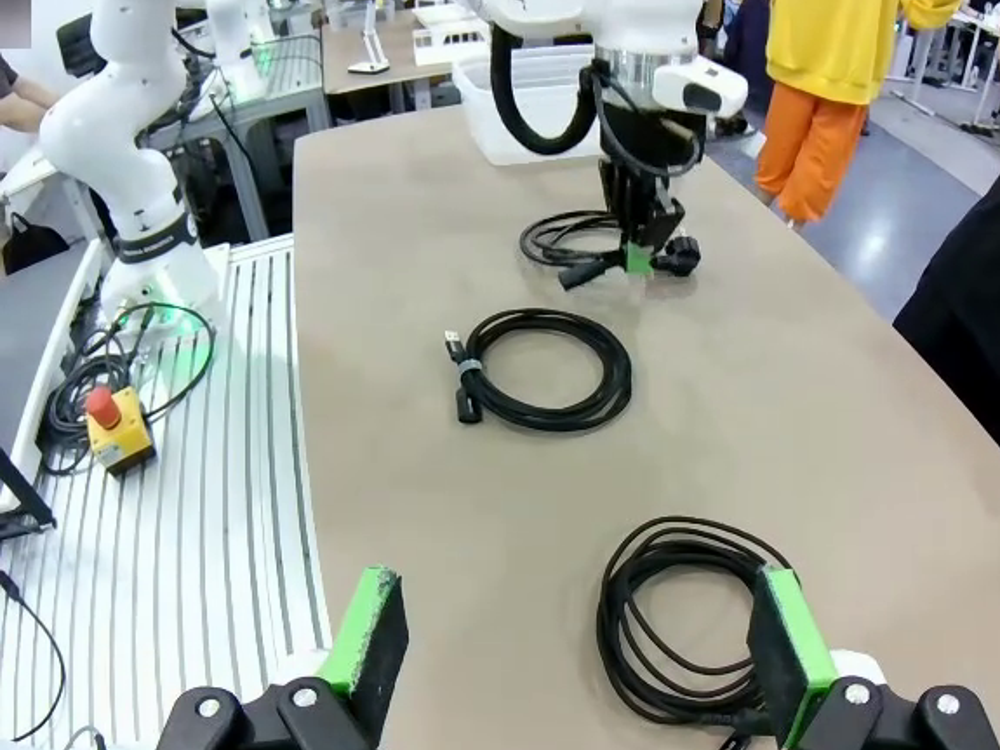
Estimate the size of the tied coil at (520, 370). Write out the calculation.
True span ≈ 14.9 cm
Endpoints: (458, 370), (632, 370)
Span in pixels = 632 - 458 = 174 px
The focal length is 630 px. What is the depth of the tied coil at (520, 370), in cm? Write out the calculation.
Depth = focal length × true span / span in pixels = 630 × 14.9 / 174 = 53.9 cm
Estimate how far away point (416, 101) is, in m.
1.71
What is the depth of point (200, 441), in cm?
68.9
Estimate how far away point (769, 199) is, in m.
1.98
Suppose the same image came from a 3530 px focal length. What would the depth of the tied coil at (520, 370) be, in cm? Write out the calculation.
Depth = focal length × true span / span in pixels = 3530 × 14.9 / 174 = 302.3 cm
